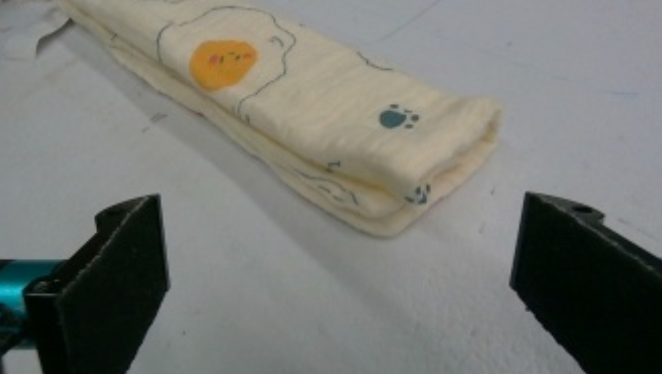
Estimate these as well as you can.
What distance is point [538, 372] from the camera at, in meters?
Approximately 0.131m.

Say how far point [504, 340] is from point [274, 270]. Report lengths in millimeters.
Looks like 79mm.

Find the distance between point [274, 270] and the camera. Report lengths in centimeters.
Maybe 15.9cm.

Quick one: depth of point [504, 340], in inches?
Around 5.4in.

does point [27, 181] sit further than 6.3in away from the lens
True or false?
True.

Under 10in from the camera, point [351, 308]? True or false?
True.

